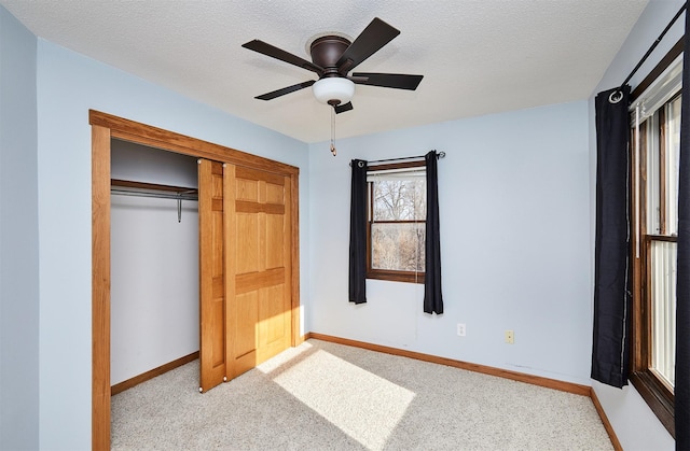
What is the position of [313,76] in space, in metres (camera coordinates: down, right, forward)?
(-1.01, -0.22, 2.21)

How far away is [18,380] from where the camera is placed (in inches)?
64.7

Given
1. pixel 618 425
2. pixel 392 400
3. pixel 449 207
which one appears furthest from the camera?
pixel 449 207

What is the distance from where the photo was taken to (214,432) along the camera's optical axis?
2248mm

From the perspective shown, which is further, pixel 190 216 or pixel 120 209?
pixel 190 216

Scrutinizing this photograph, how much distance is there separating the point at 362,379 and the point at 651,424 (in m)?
2.00

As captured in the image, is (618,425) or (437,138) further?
(437,138)

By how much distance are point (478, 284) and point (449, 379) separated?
91 cm

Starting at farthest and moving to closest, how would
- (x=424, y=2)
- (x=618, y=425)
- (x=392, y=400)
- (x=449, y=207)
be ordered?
(x=449, y=207) > (x=392, y=400) > (x=618, y=425) > (x=424, y=2)

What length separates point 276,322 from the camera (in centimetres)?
361

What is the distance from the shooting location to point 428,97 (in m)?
2.65

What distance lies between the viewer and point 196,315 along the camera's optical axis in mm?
3514

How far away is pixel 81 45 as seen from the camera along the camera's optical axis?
1.89m

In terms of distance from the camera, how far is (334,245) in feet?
12.9

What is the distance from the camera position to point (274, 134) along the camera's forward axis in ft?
11.6

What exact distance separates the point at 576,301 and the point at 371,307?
6.33 ft

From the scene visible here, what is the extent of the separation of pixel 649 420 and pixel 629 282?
659 mm

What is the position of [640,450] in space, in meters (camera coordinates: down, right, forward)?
(1.13, 1.49, 1.64)

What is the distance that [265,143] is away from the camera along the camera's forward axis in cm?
344

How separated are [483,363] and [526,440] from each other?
1.00 meters

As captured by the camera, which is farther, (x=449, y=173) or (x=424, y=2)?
(x=449, y=173)

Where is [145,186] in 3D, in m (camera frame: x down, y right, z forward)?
(-0.35, -1.80, 2.94)

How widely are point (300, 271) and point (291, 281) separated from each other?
0.19m
